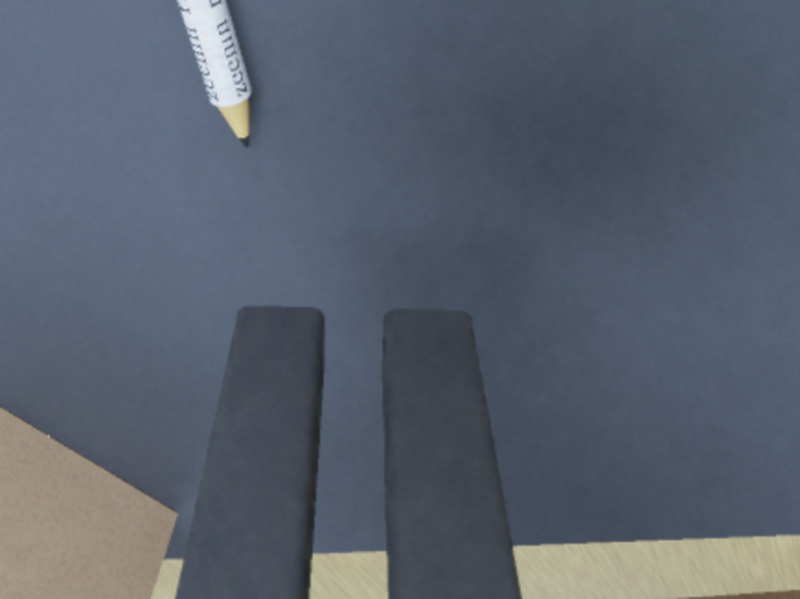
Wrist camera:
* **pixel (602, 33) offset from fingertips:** Right: 1.7 in, up: 1.0 in and forward: 2.0 in
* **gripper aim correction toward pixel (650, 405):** Right: 2.9 in and down: 3.0 in
